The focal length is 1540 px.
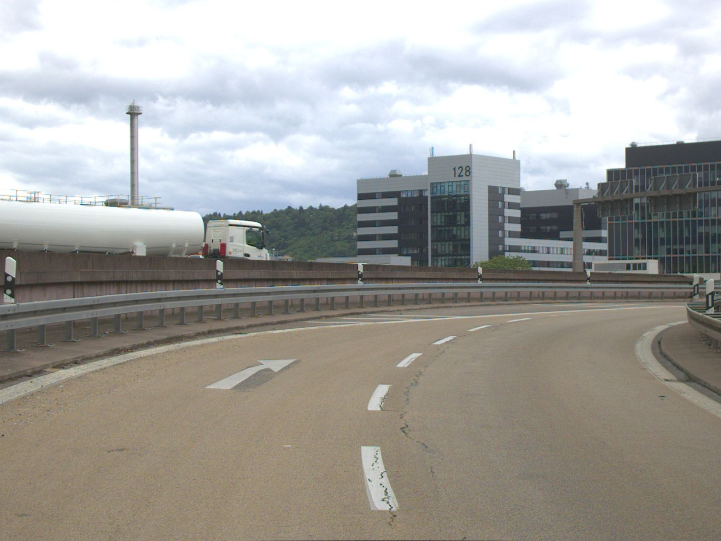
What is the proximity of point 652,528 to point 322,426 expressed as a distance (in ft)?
17.0

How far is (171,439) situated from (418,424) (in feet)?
9.34

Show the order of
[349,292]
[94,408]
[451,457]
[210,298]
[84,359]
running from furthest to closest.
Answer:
[349,292]
[210,298]
[84,359]
[94,408]
[451,457]

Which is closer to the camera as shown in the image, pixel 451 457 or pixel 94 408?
pixel 451 457

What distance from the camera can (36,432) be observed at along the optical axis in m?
12.5

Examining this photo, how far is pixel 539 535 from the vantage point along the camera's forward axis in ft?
28.5

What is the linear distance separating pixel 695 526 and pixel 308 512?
2305mm

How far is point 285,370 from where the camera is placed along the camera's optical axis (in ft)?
65.4

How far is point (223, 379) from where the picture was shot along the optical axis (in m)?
18.0

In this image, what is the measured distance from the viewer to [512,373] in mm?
20965

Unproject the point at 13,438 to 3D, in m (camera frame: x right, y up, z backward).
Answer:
(-2.70, -1.30, -12.02)

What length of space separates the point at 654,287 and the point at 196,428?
5740 cm

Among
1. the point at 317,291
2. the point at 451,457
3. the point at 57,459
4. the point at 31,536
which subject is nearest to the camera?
the point at 31,536

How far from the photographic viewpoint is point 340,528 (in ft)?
29.0

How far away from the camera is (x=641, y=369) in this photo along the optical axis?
22885 mm

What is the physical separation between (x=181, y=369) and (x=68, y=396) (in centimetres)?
385

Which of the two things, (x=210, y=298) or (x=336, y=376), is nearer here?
(x=336, y=376)

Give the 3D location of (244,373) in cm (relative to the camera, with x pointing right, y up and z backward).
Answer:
(-142, -126, -1896)

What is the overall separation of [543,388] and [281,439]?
266 inches

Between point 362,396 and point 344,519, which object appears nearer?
point 344,519

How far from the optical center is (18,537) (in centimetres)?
811

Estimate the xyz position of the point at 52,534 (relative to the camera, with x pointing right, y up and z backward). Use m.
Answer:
(-1.64, -1.40, -8.24)

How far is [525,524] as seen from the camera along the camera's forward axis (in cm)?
904
